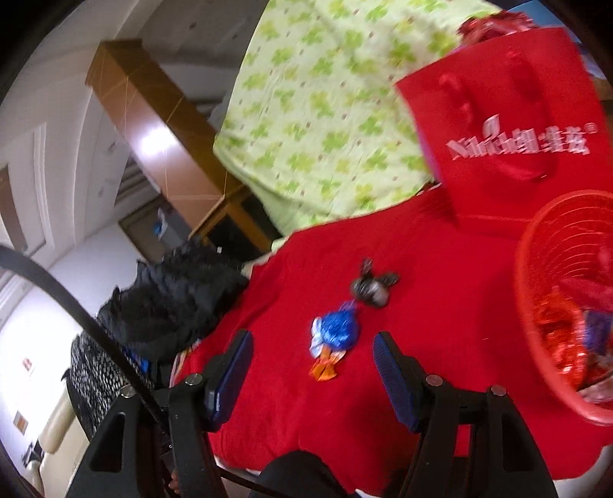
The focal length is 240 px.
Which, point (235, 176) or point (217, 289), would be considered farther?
point (235, 176)

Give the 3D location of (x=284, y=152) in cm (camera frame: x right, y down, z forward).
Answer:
(-13.3, -58.6, 107.0)

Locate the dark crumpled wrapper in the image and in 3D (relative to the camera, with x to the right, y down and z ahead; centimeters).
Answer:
(370, 286), at (11.0, 3.1, 42.2)

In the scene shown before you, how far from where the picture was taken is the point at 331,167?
1.02m

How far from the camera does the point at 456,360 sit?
9.91 inches

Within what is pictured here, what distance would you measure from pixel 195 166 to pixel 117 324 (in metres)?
0.87

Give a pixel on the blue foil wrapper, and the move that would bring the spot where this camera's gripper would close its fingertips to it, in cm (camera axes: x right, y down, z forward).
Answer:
[339,332], offset (4.9, 7.2, 26.6)

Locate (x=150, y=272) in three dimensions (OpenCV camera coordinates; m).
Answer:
(-0.711, 0.013, 0.871)

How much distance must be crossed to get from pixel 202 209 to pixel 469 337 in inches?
52.85

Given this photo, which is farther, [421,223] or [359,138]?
[359,138]

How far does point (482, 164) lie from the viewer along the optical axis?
28.1 centimetres

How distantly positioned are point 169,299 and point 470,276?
1053mm

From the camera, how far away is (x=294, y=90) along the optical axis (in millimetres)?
883

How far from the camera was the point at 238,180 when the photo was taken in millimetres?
1246

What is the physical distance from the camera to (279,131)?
3.362 ft

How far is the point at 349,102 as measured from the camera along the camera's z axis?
0.85 m

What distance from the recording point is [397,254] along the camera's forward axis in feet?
1.76

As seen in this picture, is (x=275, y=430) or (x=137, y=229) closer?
(x=275, y=430)

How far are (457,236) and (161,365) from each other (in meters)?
0.98
